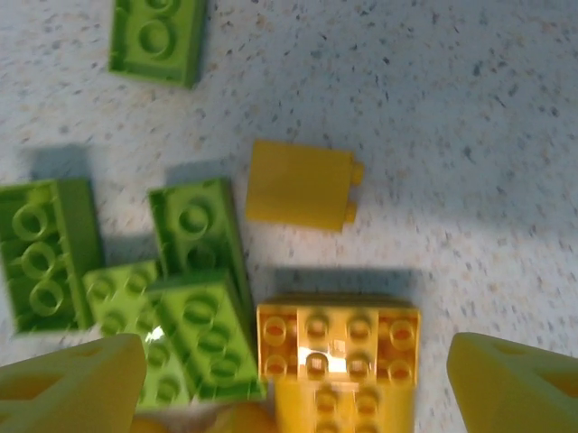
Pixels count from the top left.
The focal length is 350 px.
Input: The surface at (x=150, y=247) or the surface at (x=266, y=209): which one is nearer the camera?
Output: The surface at (x=266, y=209).
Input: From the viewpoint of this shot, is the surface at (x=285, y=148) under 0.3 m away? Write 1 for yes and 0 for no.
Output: 1
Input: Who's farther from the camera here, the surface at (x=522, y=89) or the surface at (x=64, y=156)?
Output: The surface at (x=64, y=156).
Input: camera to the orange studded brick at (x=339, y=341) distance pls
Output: 0.137 m.
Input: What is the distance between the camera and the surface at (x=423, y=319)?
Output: 0.153 m.
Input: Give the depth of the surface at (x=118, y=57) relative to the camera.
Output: 0.137 m.
